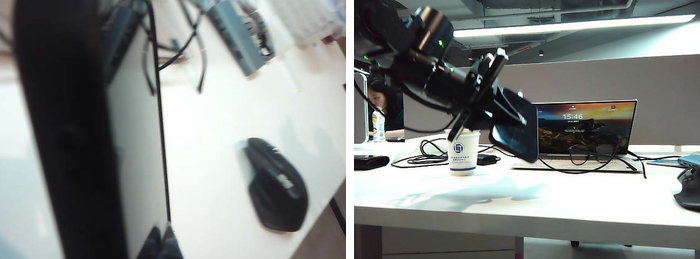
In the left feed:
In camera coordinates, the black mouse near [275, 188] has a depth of 31.7 cm.
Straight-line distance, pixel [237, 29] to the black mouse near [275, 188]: 26.2 cm.
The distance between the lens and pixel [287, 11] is 68.7 cm.
